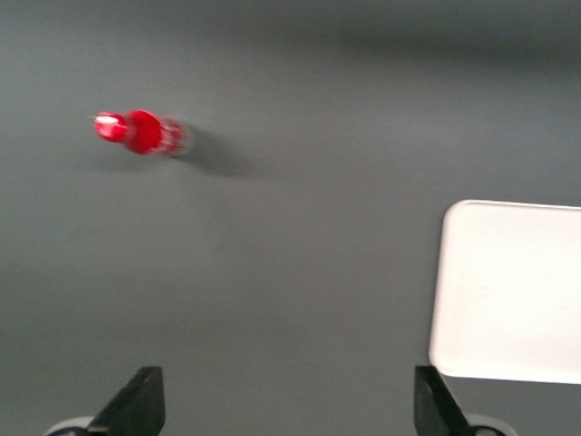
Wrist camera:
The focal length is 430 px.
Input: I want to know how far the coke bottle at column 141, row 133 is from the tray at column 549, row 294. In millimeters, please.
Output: Close to 557 millimeters.
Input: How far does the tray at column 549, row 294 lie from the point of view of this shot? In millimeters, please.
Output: 563 millimeters or so.
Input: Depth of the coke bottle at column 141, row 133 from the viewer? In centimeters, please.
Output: Somewhere near 44.6 centimeters.
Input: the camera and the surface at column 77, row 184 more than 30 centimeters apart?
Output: yep
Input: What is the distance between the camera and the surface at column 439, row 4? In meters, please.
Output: Somewhere near 0.527 meters.
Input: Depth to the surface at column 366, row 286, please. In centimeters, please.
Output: About 57.4 centimeters from the camera.
